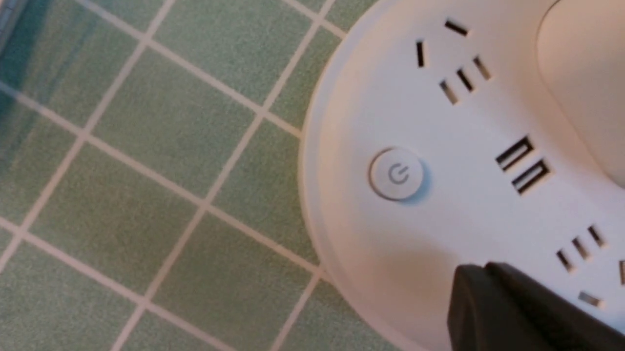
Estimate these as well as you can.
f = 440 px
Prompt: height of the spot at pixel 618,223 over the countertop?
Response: It's 1.2 in up.

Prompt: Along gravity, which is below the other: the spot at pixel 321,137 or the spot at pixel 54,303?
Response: It's the spot at pixel 54,303.

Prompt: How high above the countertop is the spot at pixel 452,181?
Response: Its height is 1.2 in.

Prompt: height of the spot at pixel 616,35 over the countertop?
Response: Its height is 2.5 in.

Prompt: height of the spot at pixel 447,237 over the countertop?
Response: It's 1.2 in up.

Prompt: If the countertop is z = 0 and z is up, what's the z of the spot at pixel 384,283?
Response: Its height is 1.2 in.

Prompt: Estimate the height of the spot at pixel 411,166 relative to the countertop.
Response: It's 1.3 in up.

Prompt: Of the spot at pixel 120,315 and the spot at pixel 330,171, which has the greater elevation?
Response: It's the spot at pixel 330,171.

